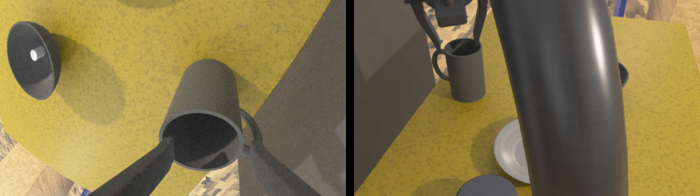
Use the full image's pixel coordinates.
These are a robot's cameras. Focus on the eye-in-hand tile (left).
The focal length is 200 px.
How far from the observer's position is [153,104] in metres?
0.275

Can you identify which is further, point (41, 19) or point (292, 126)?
point (292, 126)

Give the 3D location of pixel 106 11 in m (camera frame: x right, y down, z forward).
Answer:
(-0.086, -0.103, 0.222)

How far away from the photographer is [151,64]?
244 millimetres

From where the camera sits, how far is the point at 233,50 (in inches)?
8.35

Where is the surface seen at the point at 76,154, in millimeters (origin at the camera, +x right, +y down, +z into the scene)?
(-214, 122, 392)

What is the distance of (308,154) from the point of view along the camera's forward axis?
16.04 inches

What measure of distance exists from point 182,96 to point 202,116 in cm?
8.4

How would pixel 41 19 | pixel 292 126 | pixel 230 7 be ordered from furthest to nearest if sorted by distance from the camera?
pixel 292 126 → pixel 41 19 → pixel 230 7

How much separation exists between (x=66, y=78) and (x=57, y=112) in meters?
0.092

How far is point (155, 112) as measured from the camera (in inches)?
11.08

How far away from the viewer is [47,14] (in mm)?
241

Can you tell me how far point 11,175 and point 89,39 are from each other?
1160 millimetres

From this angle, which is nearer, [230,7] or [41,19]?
[230,7]

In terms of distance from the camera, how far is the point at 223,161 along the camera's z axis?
166 mm

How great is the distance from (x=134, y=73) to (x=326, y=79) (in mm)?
507

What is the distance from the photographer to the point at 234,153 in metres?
0.159
